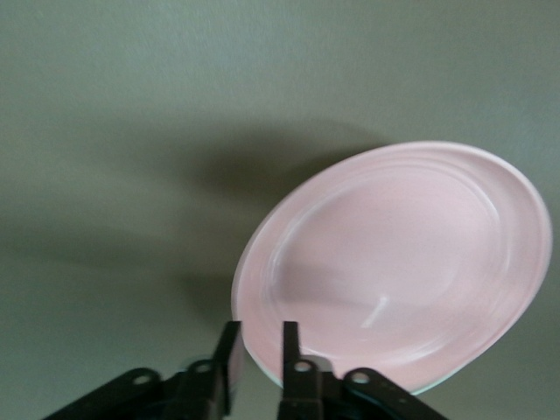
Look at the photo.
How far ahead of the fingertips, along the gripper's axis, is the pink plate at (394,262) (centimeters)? 7.3 centimeters
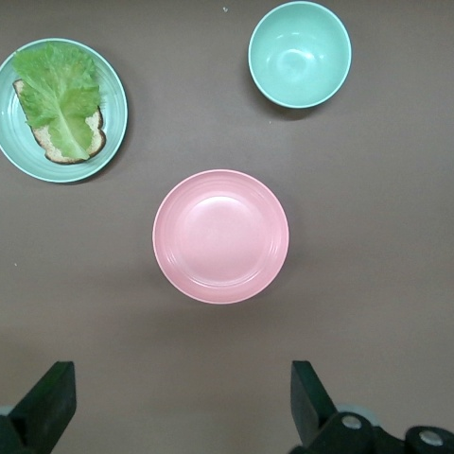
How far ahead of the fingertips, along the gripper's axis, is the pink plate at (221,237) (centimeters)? 39.3 centimeters
